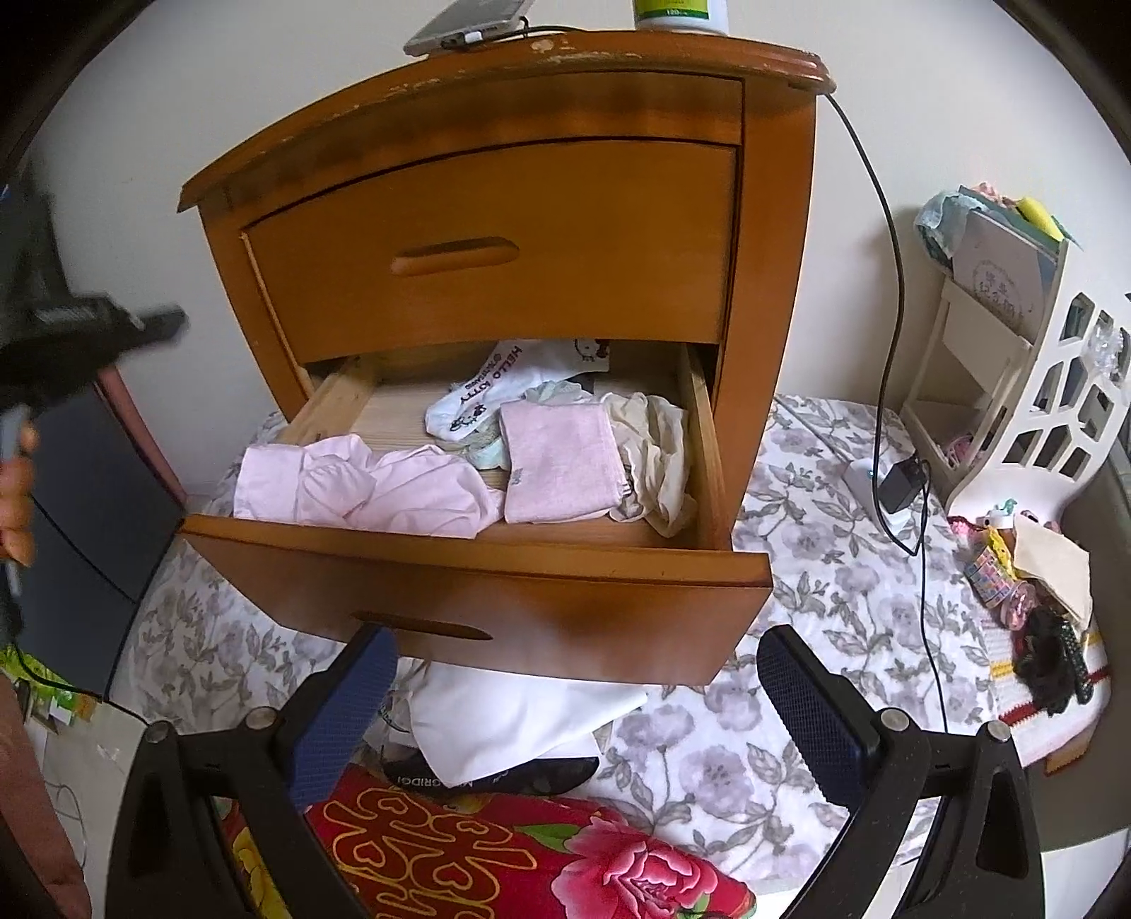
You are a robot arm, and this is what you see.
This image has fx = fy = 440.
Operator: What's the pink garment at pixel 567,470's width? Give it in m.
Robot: 0.079 metres
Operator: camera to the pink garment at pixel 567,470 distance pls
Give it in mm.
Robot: 297 millimetres
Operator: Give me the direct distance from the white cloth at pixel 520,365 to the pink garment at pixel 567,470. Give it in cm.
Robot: 15.4 centimetres
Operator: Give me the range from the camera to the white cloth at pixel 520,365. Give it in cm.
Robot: 39.8 centimetres
